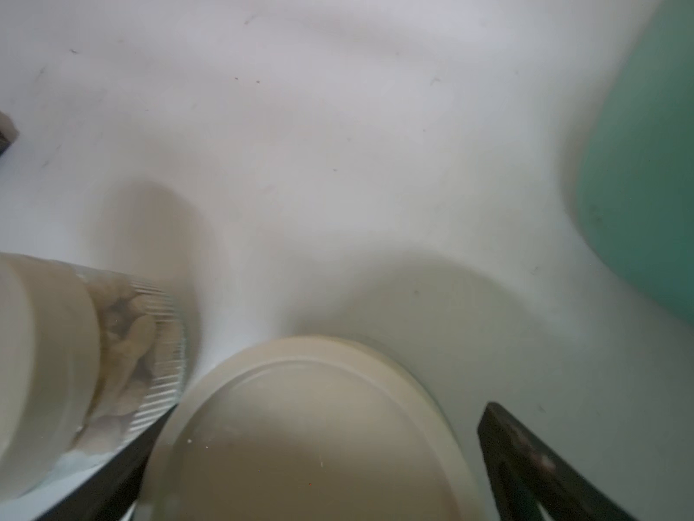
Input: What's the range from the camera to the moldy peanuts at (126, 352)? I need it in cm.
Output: 11 centimetres.
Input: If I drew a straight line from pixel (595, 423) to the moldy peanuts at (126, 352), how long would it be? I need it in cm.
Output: 19 centimetres.
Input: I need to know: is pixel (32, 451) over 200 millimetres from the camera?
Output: No.
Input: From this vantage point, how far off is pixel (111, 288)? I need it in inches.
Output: 5 inches.
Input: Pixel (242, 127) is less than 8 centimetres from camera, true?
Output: No.
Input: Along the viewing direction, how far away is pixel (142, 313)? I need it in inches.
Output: 5 inches.
